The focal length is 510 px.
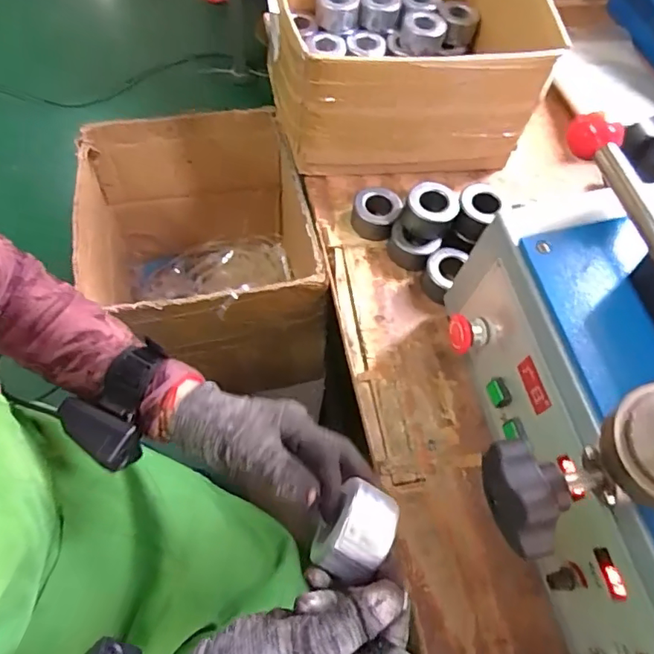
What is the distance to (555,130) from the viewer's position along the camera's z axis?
80.5 cm

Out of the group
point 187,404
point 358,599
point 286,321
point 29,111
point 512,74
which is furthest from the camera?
point 29,111

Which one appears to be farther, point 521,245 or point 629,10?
point 629,10

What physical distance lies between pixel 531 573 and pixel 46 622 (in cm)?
41.1

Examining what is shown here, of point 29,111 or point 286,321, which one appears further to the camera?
point 29,111

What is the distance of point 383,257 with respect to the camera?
2.149 feet

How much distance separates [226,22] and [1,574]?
6.866ft

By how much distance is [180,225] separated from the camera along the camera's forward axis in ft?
2.94

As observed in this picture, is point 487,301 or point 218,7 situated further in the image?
point 218,7

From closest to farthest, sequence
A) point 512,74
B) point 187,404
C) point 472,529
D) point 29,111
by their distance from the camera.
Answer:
point 187,404, point 472,529, point 512,74, point 29,111

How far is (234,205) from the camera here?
900mm

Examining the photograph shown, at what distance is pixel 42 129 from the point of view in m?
1.67

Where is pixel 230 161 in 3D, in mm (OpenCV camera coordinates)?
(-154, -263, 816)

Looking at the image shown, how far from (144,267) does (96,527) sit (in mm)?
588

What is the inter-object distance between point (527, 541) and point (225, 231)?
78.7 cm

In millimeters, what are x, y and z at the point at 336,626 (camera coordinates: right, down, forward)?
(6, 172, 297)

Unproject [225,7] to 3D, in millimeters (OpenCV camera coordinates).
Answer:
(-379, -1198, 1922)

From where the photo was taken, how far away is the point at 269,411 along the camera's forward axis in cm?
37.9

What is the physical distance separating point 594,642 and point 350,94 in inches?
22.27

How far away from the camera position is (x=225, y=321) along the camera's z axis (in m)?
0.64

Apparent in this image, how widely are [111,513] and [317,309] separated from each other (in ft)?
1.10

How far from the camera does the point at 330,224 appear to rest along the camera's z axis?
0.68 meters

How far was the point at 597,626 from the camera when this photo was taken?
1.293 ft
